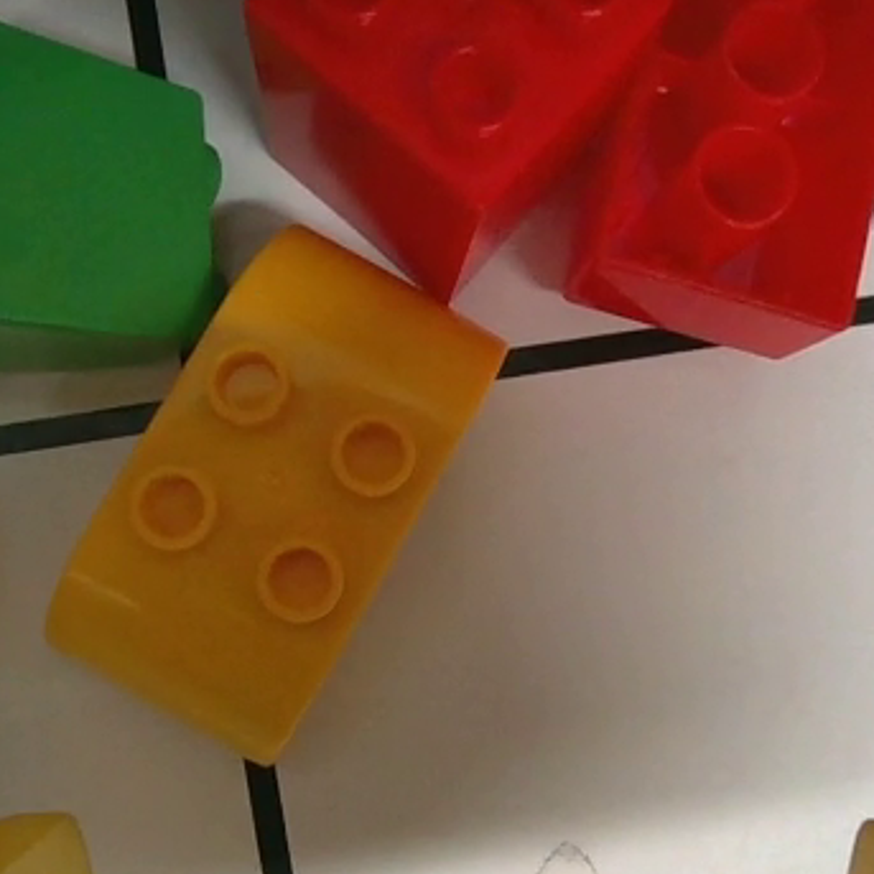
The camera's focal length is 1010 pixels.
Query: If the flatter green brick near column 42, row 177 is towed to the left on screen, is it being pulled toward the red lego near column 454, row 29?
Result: no
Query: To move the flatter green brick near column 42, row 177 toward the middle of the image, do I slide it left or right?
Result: right
